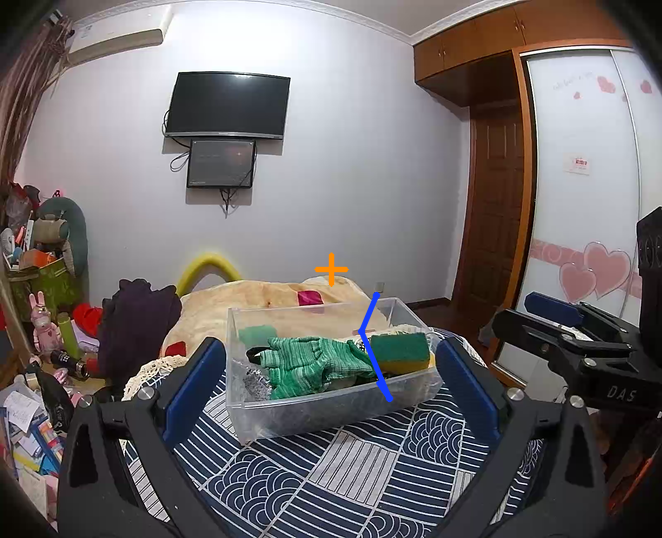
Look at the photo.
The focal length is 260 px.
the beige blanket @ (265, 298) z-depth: 81 cm
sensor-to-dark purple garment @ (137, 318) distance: 58 cm
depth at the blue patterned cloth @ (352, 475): 19 cm
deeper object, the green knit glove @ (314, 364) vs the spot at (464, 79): The spot at (464, 79)
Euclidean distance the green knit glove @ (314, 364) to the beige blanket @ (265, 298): 62 cm
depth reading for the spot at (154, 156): 115 cm
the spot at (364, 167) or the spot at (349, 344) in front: The spot at (349, 344)
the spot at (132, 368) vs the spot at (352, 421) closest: The spot at (352, 421)
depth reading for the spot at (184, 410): 7 cm
